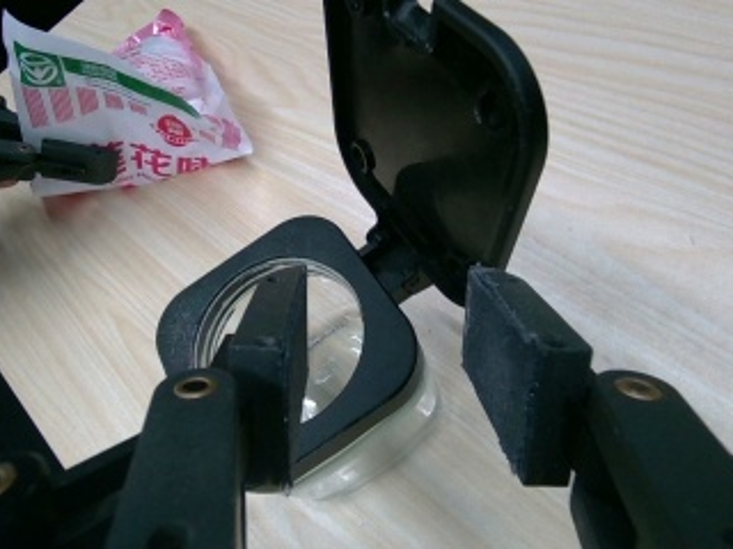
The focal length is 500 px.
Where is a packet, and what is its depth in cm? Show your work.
Location: (134, 99)
Edges: (16, 109), (212, 72)
Span in the image = sqrt((212 - 16)^2 + (109 - 72)^2) = 199 px
Real span: about 11.9 cm
Distance from the camera = focal length * real span / span in the image = 500 * 11.9 / 199 = 29.9 cm
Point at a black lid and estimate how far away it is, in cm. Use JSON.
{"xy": [440, 122], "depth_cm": 10.5}
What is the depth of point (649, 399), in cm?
6.6
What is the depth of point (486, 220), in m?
0.106
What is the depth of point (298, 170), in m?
0.294
